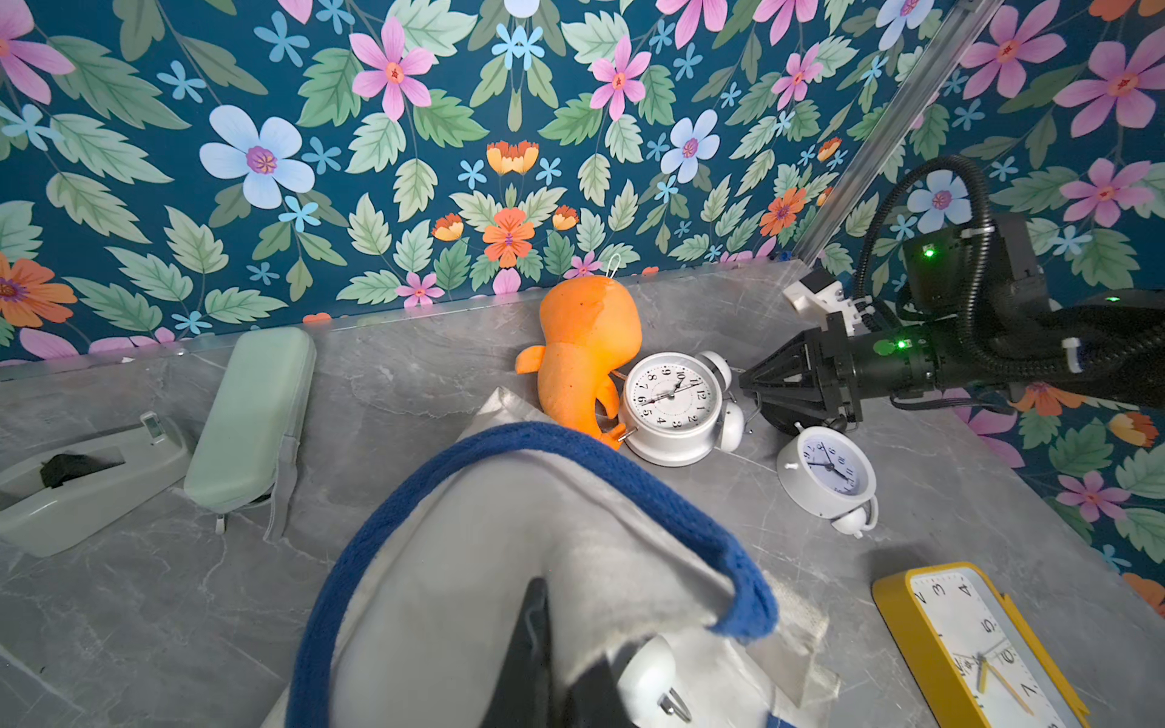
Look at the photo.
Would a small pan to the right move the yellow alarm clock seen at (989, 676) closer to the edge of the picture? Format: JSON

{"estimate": "no"}

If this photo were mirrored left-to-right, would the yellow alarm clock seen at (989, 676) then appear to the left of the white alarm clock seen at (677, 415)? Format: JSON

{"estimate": "yes"}

